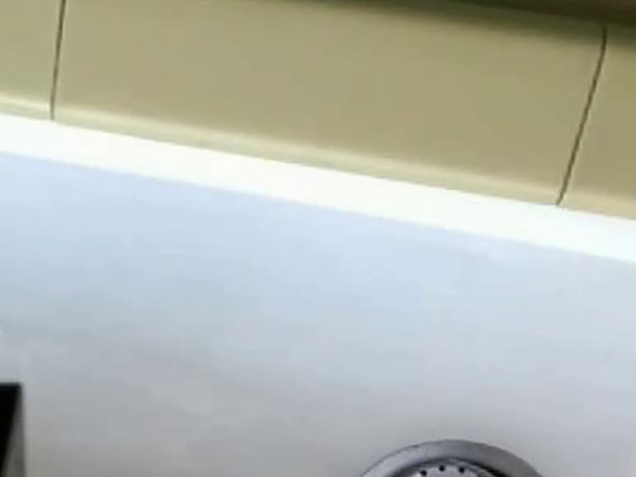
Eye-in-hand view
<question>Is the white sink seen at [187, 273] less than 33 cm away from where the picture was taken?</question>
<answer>nope</answer>
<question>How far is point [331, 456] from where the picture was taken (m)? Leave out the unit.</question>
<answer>0.627</answer>
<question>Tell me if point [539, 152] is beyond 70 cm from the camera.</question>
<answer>nope</answer>
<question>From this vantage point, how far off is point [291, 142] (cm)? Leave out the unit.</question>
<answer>36.6</answer>
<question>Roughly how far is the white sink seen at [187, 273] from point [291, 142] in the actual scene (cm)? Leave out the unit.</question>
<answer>23.1</answer>
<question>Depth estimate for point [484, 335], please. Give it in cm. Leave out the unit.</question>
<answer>59.7</answer>
